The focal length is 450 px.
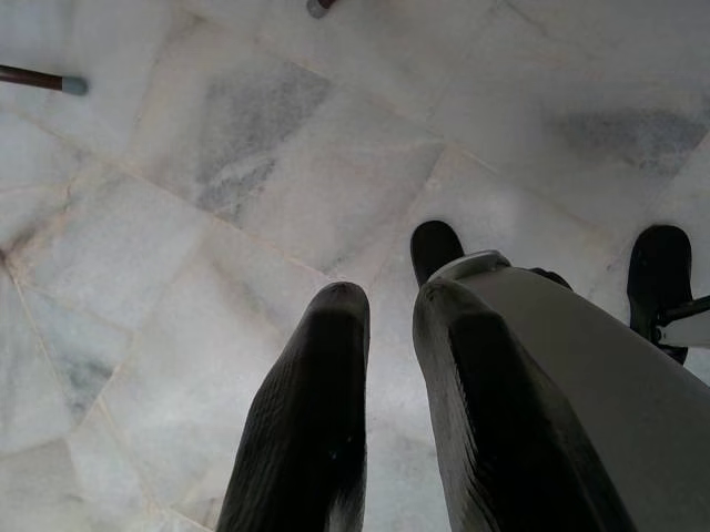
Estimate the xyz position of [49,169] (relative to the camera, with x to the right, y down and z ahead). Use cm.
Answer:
(-50.0, -15.4, 72.5)

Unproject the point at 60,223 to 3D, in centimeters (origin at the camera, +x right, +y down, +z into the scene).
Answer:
(-48.5, -6.6, 73.0)

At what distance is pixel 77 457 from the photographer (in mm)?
766

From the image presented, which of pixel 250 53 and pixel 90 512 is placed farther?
pixel 90 512

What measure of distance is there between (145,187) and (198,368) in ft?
0.977

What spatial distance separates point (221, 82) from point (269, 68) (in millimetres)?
77

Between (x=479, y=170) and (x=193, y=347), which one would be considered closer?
(x=479, y=170)

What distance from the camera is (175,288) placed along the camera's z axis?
71.3 centimetres

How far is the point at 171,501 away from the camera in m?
0.750

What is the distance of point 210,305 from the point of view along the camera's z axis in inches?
27.85

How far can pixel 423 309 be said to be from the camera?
96 millimetres

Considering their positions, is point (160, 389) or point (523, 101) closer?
point (523, 101)

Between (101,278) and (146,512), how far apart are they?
0.403 m

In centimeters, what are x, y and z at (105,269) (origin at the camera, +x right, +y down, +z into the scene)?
(-40.8, 1.0, 72.7)

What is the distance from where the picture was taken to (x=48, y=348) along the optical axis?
2.473 feet

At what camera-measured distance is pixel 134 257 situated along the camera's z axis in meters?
0.718

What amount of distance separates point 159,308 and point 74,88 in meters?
0.368

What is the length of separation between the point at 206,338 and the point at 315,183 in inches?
11.79

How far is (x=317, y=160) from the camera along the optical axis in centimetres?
66.7

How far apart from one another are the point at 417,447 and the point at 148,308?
1.563 feet

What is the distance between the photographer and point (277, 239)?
26.91 inches
